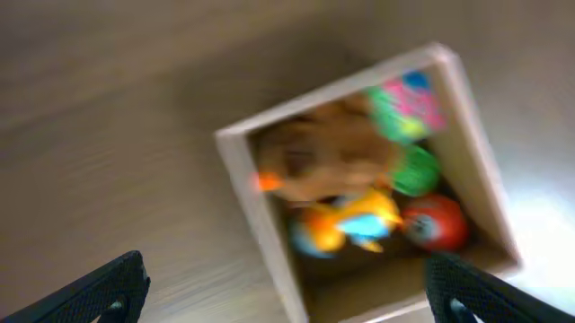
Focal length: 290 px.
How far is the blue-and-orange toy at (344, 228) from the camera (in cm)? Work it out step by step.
Actual span ≈ 11.4 cm
Edge pixels: (294, 242), (397, 214)
Span in pixels = √((397 - 294)² + (242 - 214)²) = 107 px
Depth = focal length × actual span / span in pixels = 290 × 11.4 / 107 = 30.9 cm
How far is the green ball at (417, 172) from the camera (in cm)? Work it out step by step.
Actual span ≈ 5.2 cm
Edge pixels: (406, 194), (428, 152)
Span in pixels = √((428 - 406)² + (194 - 152)²) = 47 px
Depth = focal length × actual span / span in pixels = 290 × 5.2 / 47 = 32.1 cm
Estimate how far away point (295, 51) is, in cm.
33.8
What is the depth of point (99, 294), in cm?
7.2
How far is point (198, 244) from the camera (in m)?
0.351
